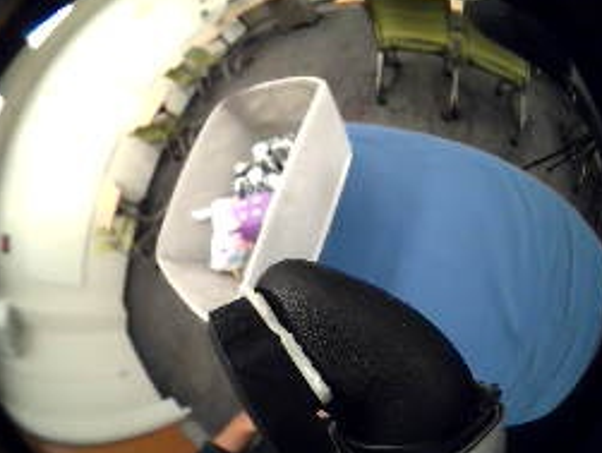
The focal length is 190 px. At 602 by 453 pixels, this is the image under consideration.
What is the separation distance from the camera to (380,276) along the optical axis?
11.51 inches

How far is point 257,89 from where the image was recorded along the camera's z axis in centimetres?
23.2

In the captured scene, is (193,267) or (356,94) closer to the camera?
(193,267)

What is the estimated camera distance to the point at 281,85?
216 millimetres

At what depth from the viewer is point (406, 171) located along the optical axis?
1.010 ft

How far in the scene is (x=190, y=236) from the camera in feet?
0.962

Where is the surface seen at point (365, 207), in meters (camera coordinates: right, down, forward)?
(0.114, -0.033, 0.324)

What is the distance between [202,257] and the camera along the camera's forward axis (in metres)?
0.319

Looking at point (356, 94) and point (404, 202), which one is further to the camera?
point (356, 94)

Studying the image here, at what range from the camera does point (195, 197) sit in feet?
0.945

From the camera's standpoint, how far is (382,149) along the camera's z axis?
330 millimetres

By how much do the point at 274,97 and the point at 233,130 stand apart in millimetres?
112

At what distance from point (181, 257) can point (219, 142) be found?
0.224 metres

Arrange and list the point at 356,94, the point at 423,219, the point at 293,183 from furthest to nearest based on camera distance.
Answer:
the point at 356,94, the point at 423,219, the point at 293,183

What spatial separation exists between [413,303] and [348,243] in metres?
0.146

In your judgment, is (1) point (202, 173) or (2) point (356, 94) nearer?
(1) point (202, 173)

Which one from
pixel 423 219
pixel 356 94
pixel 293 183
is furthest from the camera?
pixel 356 94

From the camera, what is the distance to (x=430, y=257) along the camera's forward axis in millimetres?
269

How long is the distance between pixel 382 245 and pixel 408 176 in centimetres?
13.1

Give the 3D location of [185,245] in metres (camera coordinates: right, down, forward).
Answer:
(-0.202, 0.037, 0.289)

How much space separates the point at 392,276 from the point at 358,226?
10.0cm

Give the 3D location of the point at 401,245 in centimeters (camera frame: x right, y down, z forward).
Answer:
(16.5, 3.2, 29.0)

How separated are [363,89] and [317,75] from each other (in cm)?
49.3
